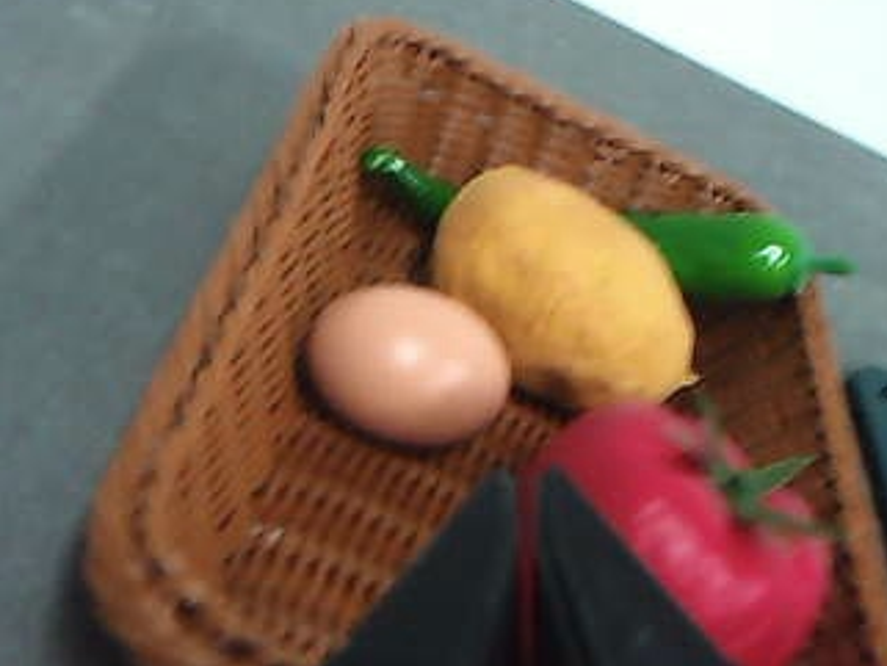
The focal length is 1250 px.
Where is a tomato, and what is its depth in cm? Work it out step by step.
Location: (714, 562)
Opposite edges: (545, 447), (825, 597)
Size in pixels = sqrt((825 - 545)**2 + (597 - 447)**2) = 318 px
True size ~ 7.6 cm
Depth = focal length * true size / size in pixels = 1250 * 7.6 / 318 = 29.9 cm
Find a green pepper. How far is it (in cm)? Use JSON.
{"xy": [728, 255], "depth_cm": 43.9}
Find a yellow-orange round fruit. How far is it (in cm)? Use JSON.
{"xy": [559, 283], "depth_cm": 37.9}
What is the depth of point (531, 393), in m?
0.410
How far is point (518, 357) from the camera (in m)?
0.384
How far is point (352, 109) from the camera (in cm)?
42.0
